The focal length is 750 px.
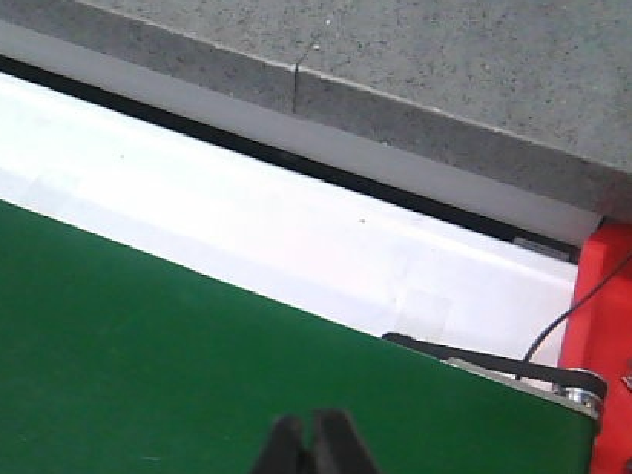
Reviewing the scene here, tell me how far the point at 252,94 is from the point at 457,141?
14.5 cm

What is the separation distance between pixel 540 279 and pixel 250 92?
0.775 ft

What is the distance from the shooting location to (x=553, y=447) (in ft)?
1.173

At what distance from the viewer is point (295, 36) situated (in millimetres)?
521

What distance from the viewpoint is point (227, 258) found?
0.510 meters

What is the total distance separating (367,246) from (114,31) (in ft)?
0.762

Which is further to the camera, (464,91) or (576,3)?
(576,3)

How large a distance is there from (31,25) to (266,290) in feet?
0.883

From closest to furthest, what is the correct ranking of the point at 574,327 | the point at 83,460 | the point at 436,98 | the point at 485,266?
the point at 83,460 → the point at 574,327 → the point at 436,98 → the point at 485,266

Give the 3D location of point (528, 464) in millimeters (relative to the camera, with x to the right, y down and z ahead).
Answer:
(99, 106, 351)

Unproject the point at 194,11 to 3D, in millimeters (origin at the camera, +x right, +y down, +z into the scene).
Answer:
(-85, -156, 531)

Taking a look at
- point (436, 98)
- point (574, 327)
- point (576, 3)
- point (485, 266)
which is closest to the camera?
point (574, 327)

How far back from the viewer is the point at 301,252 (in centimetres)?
51.9

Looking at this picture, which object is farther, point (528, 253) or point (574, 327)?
point (528, 253)

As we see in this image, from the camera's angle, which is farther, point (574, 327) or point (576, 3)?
point (576, 3)

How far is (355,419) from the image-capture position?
1.179 ft

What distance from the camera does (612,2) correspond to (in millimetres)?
587

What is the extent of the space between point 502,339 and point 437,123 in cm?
14.3

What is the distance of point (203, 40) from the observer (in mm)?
512

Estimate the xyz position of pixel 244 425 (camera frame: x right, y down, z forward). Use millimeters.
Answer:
(-34, 89, 352)

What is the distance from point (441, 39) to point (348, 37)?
6.5 centimetres

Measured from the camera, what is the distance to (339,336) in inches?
15.32

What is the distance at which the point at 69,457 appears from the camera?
1.098 feet
